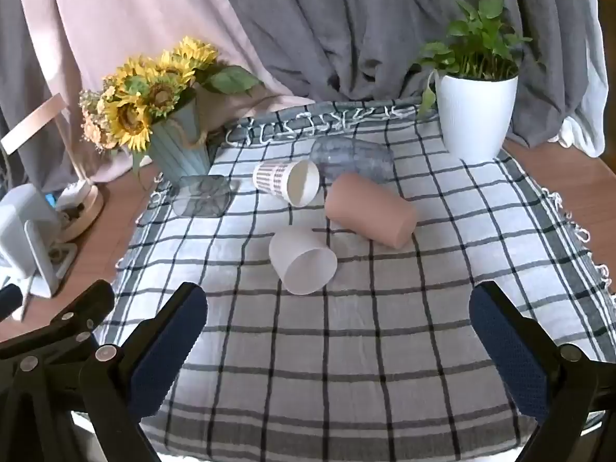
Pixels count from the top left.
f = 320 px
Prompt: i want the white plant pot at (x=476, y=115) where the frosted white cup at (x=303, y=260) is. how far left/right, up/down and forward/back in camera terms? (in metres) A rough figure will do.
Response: left 0.25, then down 0.19, then back 0.11

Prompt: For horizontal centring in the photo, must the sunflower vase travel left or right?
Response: right

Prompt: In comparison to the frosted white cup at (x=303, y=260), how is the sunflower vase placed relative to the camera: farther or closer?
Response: farther

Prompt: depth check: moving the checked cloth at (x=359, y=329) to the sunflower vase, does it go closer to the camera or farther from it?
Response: farther

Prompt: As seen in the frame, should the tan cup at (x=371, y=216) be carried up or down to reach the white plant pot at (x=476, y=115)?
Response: up

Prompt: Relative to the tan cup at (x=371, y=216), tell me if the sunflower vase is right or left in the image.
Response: left

